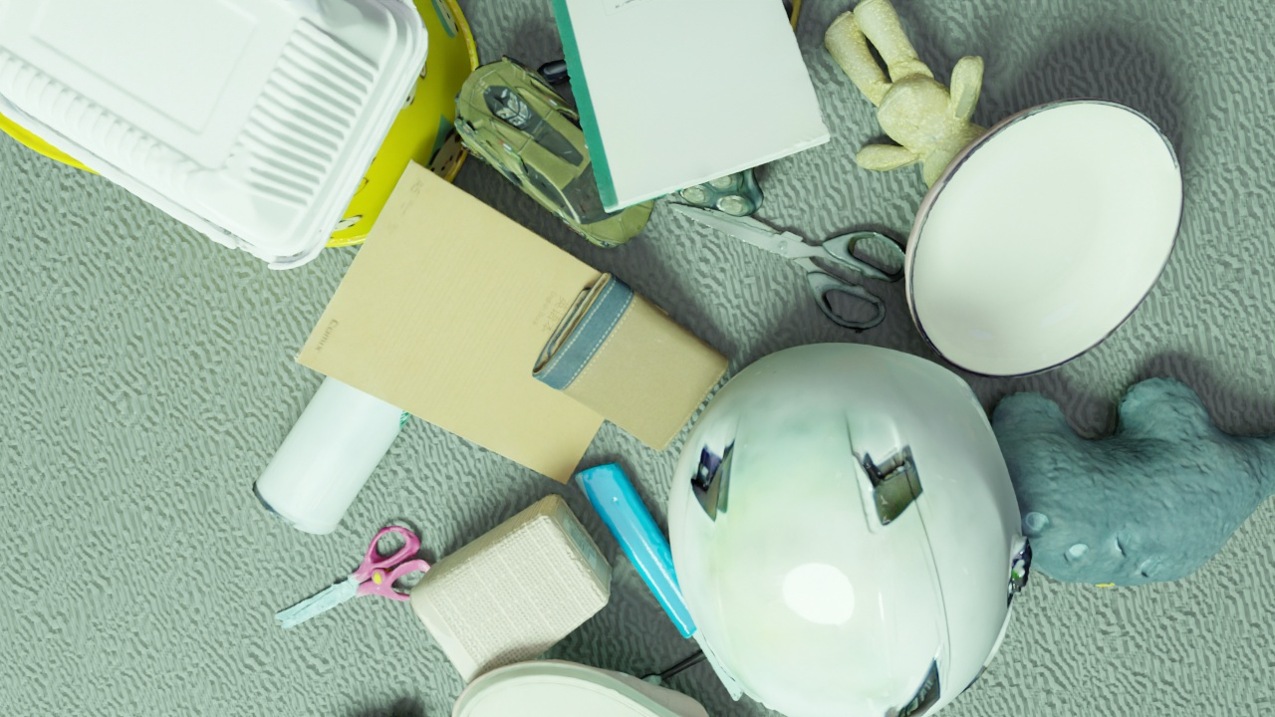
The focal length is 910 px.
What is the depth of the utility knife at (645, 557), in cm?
67.0
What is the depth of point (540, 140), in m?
0.607
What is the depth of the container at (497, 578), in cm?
64.9
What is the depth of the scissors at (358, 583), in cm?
69.4
